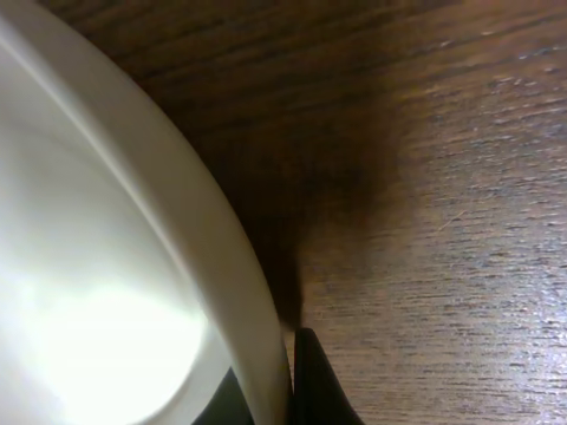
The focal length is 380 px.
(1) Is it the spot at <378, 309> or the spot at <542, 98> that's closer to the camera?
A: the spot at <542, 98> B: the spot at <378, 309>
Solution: A
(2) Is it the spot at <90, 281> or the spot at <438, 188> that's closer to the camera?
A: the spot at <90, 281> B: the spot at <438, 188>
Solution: B
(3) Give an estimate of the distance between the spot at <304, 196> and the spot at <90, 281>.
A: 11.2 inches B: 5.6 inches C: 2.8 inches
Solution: C
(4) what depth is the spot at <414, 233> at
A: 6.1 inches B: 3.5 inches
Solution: B
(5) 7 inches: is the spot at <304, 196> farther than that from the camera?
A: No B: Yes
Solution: A
